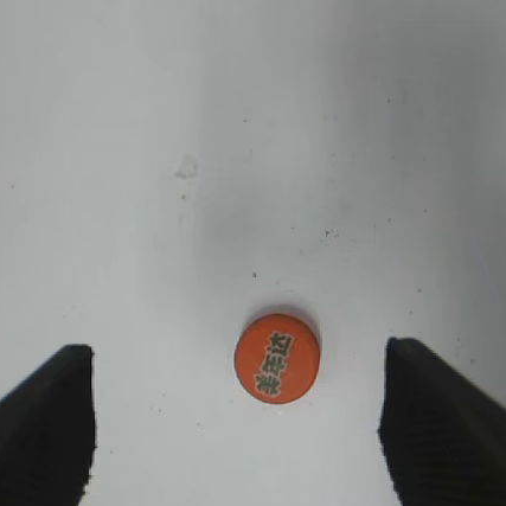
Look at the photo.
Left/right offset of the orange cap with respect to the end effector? Just about 1.4cm right.
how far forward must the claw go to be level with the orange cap Still 6.7cm.
